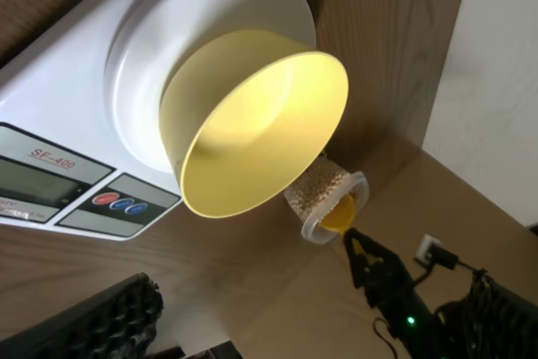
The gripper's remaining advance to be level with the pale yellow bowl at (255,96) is 15cm.
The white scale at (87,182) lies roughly 18cm from the fingertips.
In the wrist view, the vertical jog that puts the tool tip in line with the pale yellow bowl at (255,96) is 3cm up.
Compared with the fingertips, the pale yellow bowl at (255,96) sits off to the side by 4cm left.
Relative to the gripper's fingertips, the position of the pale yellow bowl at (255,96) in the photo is higher.
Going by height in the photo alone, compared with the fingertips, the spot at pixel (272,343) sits lower.
